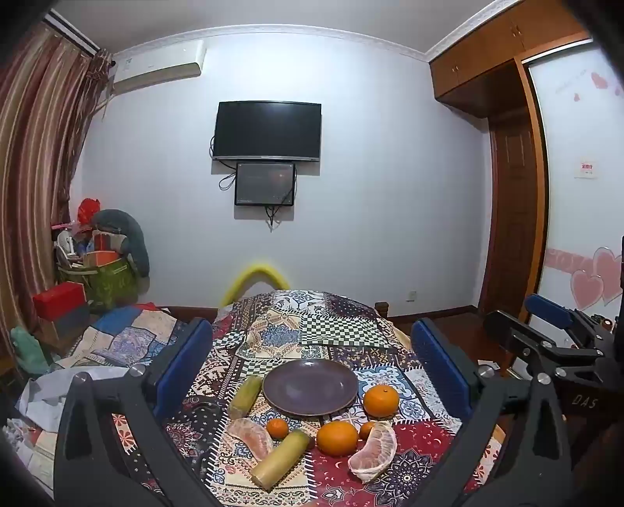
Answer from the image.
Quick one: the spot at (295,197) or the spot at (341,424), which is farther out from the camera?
the spot at (295,197)
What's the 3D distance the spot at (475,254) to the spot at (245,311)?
around 7.1 feet
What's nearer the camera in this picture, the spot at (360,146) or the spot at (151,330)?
the spot at (151,330)
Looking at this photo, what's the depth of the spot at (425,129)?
around 5.4 feet
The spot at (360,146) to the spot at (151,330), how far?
around 5.6 feet
